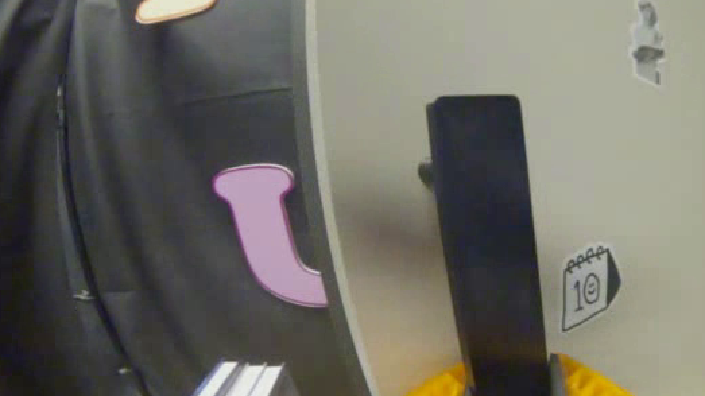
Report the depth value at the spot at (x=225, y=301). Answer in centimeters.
69.9 cm.
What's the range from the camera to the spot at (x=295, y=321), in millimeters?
715 mm.
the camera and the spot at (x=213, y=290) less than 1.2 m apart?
Yes.
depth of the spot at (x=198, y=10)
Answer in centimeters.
61.9 cm.
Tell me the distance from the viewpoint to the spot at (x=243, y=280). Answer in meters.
0.696 m.
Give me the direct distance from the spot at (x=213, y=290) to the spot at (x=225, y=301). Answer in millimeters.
28 mm.
